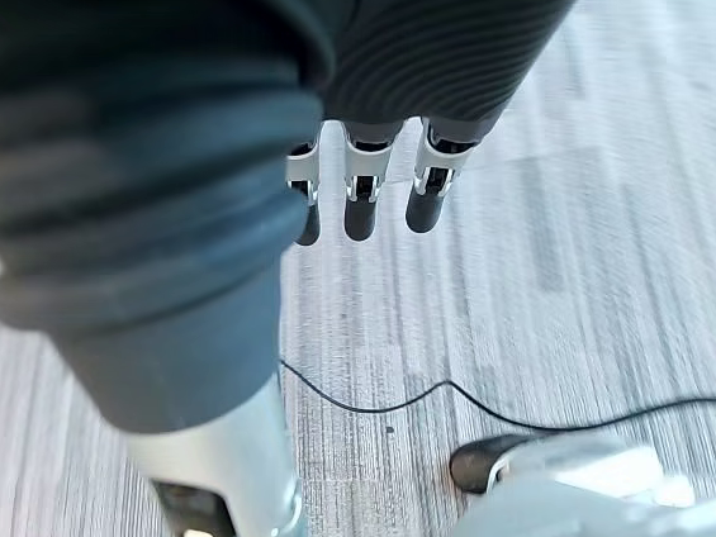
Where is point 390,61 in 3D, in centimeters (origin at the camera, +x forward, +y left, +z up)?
(7.2, -0.6, 3.8)

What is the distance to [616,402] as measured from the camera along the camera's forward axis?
1.709 feet

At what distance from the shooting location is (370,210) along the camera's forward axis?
19.1cm

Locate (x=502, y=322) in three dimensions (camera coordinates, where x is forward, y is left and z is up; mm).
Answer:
(575, -209, -79)

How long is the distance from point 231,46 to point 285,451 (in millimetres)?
78

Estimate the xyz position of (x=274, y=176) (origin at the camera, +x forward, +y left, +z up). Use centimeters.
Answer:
(6.1, 1.3, 1.5)

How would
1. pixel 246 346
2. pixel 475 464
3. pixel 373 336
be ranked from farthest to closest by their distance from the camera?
pixel 373 336 > pixel 475 464 > pixel 246 346

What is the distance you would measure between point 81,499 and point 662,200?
103.7cm

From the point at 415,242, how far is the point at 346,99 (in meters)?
0.55

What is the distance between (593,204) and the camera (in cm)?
58.7

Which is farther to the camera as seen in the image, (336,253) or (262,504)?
(336,253)

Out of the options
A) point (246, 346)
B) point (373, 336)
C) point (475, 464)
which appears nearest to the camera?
point (246, 346)

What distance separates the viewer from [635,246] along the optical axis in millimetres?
564

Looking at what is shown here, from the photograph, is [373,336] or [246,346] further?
[373,336]

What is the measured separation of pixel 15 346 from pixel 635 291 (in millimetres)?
1114

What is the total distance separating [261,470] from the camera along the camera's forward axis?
0.08 m

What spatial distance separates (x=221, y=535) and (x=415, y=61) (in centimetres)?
10.0

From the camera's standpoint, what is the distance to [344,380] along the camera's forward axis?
60.0 centimetres

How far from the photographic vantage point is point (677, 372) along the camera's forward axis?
1.692ft

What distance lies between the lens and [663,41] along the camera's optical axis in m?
0.62

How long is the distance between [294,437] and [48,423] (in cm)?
49.3

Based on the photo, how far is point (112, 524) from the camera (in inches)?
23.98

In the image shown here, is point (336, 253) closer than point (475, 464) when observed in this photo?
No
